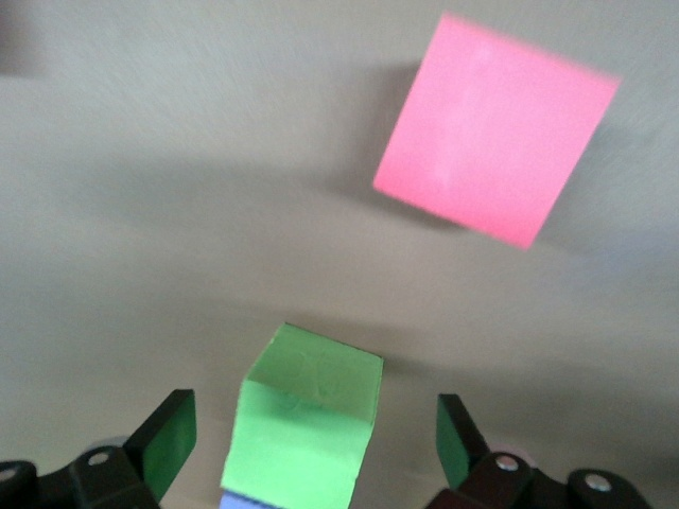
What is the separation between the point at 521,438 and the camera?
224mm

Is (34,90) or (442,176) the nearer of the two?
(442,176)

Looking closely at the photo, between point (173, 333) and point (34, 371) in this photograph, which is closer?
point (173, 333)

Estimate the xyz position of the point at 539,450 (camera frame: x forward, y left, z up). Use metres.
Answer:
(0.225, -0.108, -0.105)

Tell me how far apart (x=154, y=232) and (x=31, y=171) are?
8.0 cm

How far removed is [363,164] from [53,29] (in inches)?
6.86

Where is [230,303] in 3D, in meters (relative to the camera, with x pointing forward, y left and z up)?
(0.232, 0.063, -0.025)

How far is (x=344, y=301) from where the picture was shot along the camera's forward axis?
0.725ft

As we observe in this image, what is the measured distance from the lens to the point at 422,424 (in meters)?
0.232

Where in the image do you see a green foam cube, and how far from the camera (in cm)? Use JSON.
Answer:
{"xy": [309, 414], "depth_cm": 17.2}

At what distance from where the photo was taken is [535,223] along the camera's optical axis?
140mm

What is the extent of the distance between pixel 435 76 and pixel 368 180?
75 mm

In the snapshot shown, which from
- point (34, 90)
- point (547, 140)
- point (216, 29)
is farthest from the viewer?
point (34, 90)

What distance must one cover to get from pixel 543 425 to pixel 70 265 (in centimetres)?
28.5

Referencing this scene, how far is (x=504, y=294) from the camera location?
0.678 ft

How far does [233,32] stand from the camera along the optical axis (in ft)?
0.644

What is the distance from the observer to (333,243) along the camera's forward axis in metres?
0.214

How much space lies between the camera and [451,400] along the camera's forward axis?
0.459 ft
